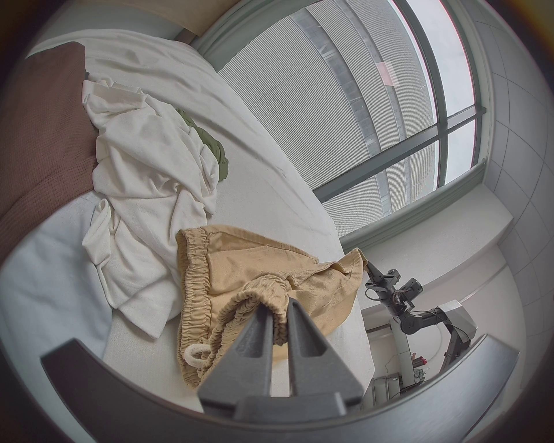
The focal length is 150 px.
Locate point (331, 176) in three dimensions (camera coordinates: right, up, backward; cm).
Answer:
(53.5, 44.4, -137.2)

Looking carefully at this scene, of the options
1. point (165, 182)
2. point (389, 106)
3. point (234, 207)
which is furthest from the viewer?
point (389, 106)

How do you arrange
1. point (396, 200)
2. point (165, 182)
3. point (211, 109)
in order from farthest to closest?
point (396, 200) → point (211, 109) → point (165, 182)

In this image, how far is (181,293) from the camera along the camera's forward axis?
0.124m

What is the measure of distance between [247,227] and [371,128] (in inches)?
55.40

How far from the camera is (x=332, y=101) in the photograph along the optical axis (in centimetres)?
89.0

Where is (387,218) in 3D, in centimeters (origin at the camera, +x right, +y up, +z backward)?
(131.7, 3.6, -151.2)

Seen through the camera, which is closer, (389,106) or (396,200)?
(389,106)

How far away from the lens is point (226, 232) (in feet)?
0.639

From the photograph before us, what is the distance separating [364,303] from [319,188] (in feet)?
4.972

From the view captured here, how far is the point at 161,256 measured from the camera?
11.7cm

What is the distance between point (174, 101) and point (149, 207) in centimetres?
29.7

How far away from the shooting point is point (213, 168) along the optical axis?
8.71 inches

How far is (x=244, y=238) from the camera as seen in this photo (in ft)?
0.744

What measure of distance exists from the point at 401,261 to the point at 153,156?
2259mm

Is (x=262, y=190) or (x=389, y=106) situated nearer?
(x=262, y=190)

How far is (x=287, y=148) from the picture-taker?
115.1 centimetres

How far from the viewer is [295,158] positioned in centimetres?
121.6

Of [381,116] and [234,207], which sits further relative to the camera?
[381,116]

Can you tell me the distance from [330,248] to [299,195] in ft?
1.200

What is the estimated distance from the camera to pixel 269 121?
0.984 metres

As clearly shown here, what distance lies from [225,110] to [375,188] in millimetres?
1537

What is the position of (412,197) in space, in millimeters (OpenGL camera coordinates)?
(1701, 297, -1444)
